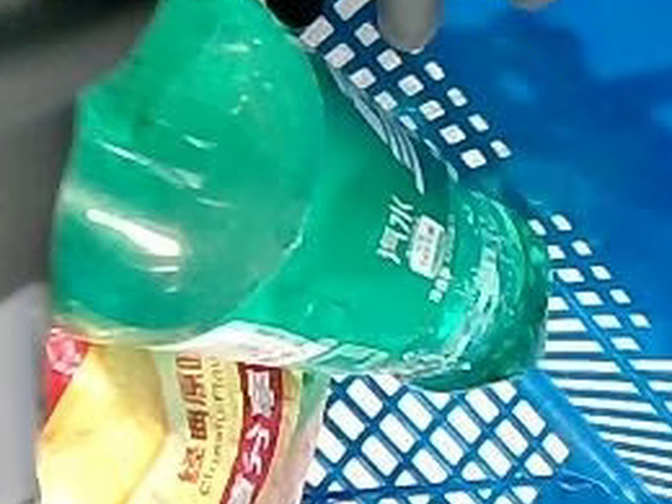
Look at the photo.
Question: how far away is the point at (x=360, y=500) from the camera in this shot
Roughly is fine.
Answer: 35 cm.

Question: how far away is the point at (x=42, y=220) from the camera in this shot
Roughly is fine.
Answer: 6 cm.

Question: how far away is the point at (x=32, y=107) from the camera in this shot
Roughly is fine.
Answer: 5 cm.

Question: how far away is the point at (x=135, y=37) from the camera in this shot
Roughly is fine.
Answer: 5 cm.

Question: how far away is the point at (x=127, y=1) from the camera in this shot
Roughly is fine.
Answer: 5 cm.

Question: how far away is the point at (x=24, y=182) from the camera in this shot
Roughly is fine.
Answer: 5 cm.

Question: Depth of the point at (x=634, y=474) from the viewer? Roughly is fine.
Answer: 35 cm.

